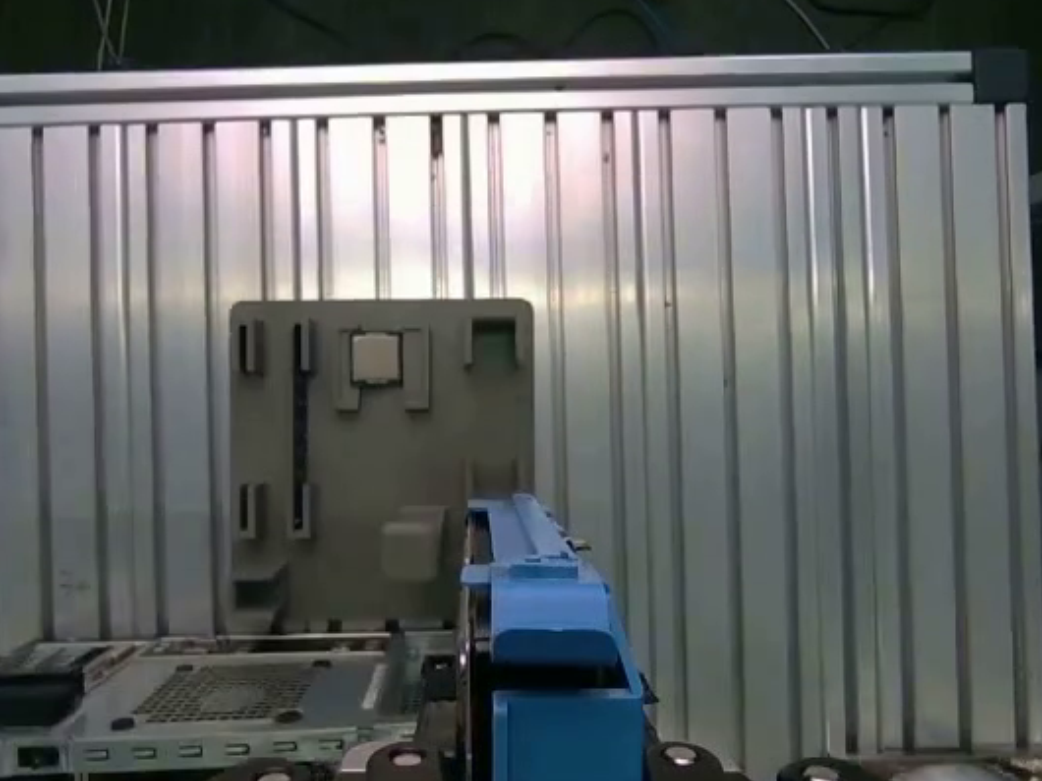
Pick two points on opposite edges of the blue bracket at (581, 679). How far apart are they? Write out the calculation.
True span ≈ 2.1 cm
Endpoints: (494, 689), (637, 673)
Span in the image = √((637 − 494)² + (689 − 673)²) = 144 px
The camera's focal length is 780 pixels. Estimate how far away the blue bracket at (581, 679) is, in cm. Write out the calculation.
Distance = focal length × true span ÷ span in the image = 780 × 2.1 ÷ 144 = 11.4 cm
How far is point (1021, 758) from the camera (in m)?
0.532
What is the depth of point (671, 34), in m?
1.401
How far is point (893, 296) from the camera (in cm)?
54.9
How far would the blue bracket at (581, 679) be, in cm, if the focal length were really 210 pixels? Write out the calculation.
Distance = focal length × true span ÷ span in the image = 210 × 2.1 ÷ 144 = 3.1 cm
